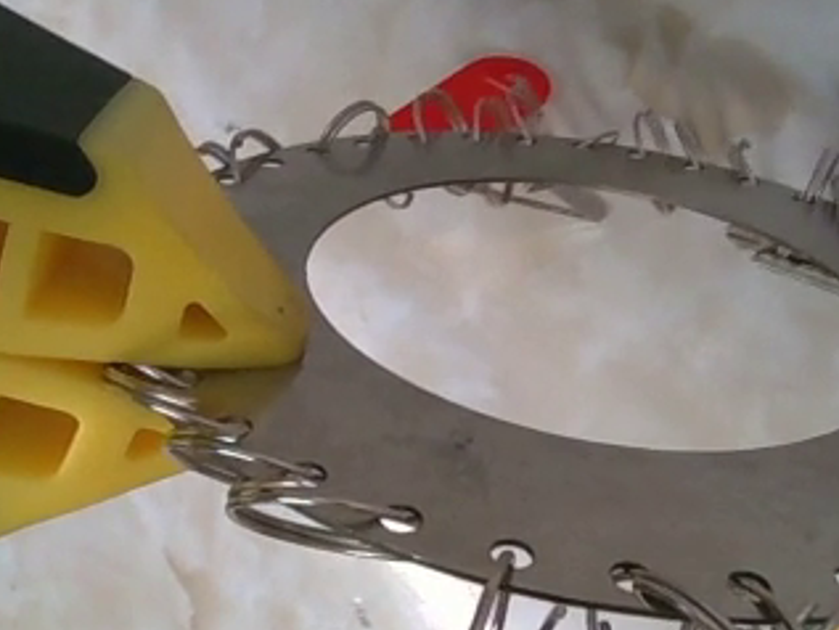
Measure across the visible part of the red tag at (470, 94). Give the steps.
Physical size ~ 3.2 cm
Edges: (420, 97), (550, 91)
Apparent size = sqrt((550 - 420)**2 + (97 - 91)**2) = 130 px
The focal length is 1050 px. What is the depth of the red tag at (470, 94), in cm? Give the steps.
Distance from the camera = focal length * physical size / apparent size = 1050 * 3.2 / 130 = 25.8 cm
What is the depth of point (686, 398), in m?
0.244
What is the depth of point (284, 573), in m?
0.283
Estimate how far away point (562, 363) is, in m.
0.254
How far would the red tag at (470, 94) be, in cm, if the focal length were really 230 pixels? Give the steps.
Distance from the camera = focal length * physical size / apparent size = 230 * 3.2 / 130 = 5.7 cm
